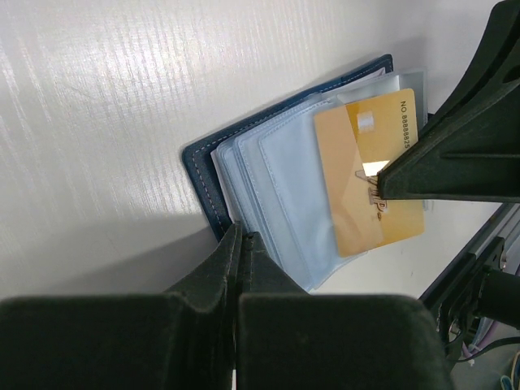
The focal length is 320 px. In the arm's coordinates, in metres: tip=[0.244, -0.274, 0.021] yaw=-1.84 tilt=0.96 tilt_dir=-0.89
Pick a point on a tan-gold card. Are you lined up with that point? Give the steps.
Tan-gold card: at (358, 229)
Where the gripper would land if lowered straight down: (236, 234)
Gap right in the picture ≈ 0.071 m
Gap up in the picture ≈ -0.004 m
Picture right, in the arm's axes = (cos(yaw), sin(yaw)) = (cos(-1.84), sin(-1.84)) = (-0.266, -0.964)
Picture up, in the arm's axes = (-sin(yaw), cos(yaw)) = (0.964, -0.266)
Move = gap right × picture right + gap up × picture up = 0.071 × (-0.266, -0.964) + (-0.004) × (0.964, -0.266) = (-0.023, -0.067) m
Target = tip + move = (0.244, -0.274) + (-0.023, -0.067) = (0.221, -0.341) m
Length of the move = √((-0.023)² + (-0.067)²) = 0.071 m
Lined up (within 0.02 m)? 0.071 ≥ 0.02, so no
